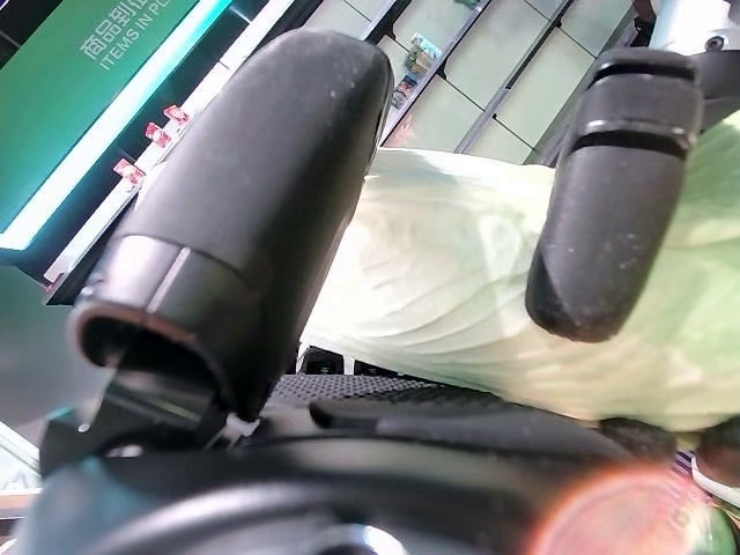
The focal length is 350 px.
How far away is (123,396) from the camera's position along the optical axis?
0.050 m

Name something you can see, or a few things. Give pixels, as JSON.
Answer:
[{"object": "cabbage", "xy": [452, 301]}]
